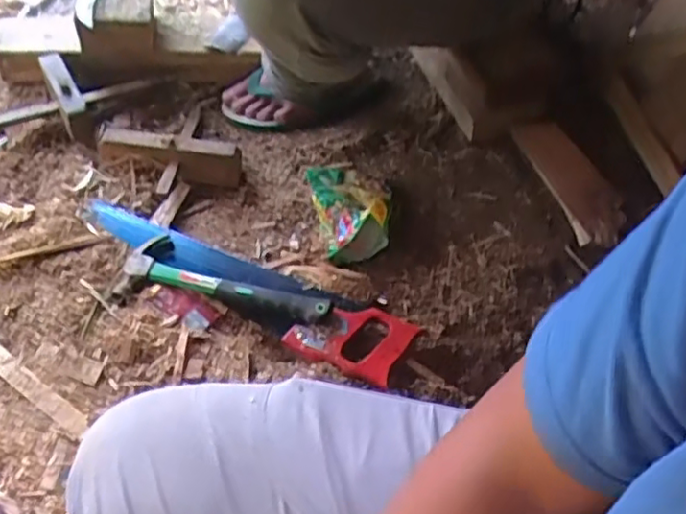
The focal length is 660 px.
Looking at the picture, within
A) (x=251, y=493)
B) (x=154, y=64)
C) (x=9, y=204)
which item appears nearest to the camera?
(x=251, y=493)

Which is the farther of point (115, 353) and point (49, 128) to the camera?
point (49, 128)

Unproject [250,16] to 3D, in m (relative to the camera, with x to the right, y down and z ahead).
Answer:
(-0.100, -0.260, 0.710)

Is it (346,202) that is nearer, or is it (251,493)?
(251,493)

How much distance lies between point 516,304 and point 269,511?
1.516ft

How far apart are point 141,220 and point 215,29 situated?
43.7 cm

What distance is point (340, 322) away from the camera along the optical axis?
78.6 centimetres

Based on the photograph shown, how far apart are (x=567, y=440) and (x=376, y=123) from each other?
2.644ft

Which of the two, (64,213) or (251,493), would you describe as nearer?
(251,493)

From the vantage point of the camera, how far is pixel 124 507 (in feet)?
1.673

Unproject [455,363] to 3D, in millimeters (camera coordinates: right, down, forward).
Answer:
(135, 129, 791)

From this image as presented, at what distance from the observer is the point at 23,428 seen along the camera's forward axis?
2.363ft

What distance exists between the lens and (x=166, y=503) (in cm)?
50.0

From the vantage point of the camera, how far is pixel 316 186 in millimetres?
949

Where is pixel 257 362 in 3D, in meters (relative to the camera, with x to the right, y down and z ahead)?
(-0.103, 0.126, 0.788)

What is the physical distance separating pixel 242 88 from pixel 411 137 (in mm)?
304

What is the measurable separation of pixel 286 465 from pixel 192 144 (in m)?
0.576

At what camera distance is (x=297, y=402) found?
540 millimetres

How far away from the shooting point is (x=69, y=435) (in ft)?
2.346

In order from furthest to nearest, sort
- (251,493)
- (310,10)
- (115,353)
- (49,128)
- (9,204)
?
(49,128) > (9,204) > (115,353) > (310,10) > (251,493)

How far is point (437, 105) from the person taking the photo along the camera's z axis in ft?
3.528

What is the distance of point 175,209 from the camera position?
92.9 cm

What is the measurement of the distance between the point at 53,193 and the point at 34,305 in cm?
19.4
